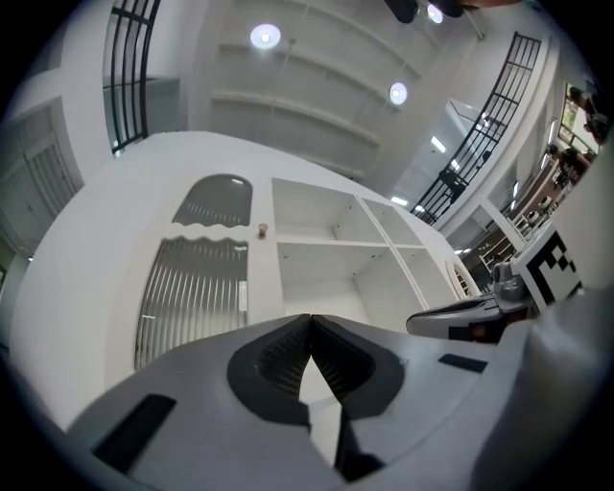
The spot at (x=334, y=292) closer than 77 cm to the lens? yes
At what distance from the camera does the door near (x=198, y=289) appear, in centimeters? 20.1
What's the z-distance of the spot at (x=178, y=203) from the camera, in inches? 11.1
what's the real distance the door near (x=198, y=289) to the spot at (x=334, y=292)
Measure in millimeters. 473
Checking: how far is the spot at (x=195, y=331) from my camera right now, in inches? 6.4
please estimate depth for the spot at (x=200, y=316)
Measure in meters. 0.179
